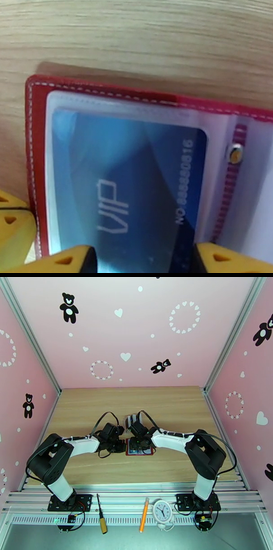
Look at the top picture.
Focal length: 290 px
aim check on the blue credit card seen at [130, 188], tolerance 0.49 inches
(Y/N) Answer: N
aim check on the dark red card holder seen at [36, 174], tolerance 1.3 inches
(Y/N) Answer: N
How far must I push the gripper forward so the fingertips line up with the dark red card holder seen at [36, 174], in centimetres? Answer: Roughly 2.8 centimetres.
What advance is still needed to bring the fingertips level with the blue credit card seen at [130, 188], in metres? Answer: Approximately 0.011 metres.
